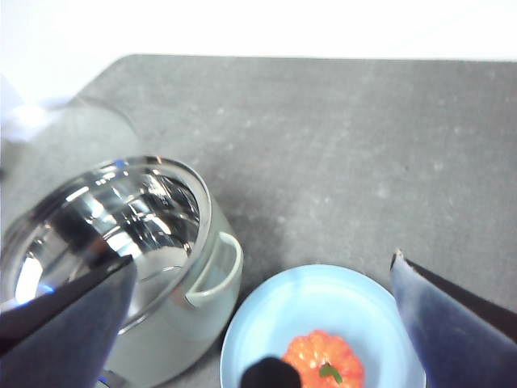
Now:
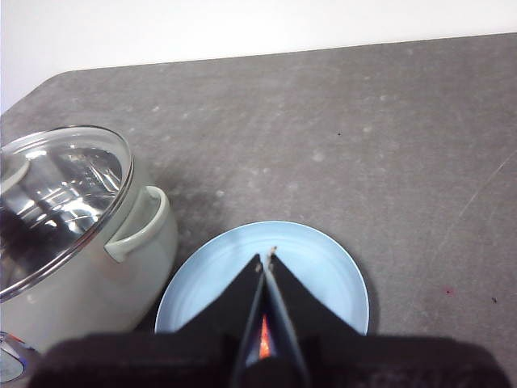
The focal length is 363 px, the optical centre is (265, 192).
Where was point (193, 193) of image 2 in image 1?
[255, 215]
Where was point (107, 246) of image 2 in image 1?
[188, 294]
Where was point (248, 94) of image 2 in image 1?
[313, 105]
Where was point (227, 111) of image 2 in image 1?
[291, 124]
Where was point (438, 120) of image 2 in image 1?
[516, 167]
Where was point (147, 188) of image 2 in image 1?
[222, 235]
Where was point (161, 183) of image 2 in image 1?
[224, 199]
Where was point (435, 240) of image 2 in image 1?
hidden
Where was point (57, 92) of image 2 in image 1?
[124, 78]
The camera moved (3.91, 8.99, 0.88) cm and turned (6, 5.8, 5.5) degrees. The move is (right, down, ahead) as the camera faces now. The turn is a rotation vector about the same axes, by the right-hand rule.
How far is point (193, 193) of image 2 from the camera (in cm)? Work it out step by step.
Match in image 1: (255, 215)
Lens distortion: small
Without the rotation = (255, 215) rotated by (-6, -5.8, -5.5) degrees = (222, 257)
Shift in y = 257 - 193 = 64 px
Pixels from centre = 257 - 192 = 65 px
Depth = (focal length * move down - pixels from centre * move ahead) / shift = (363 * 8.99 - 65 * 0.88) / 64 = (3263.37 - 57.2) / 64 = 3206.17 / 64 = 50.1 cm
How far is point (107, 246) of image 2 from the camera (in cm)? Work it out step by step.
Match in image 1: (188, 294)
Lens distortion: small
Without the rotation = (188, 294) rotated by (-6, -5.8, -5.5) degrees = (158, 349)
Shift in y = 349 - 246 = 103 px
Pixels from centre = 349 - 192 = 157 px
Depth = (focal length * move down - pixels from centre * move ahead) / shift = (363 * 8.99 - 157 * 0.88) / 103 = (3263.37 - 138.16) / 103 = 3125.21 / 103 = 30.3 cm
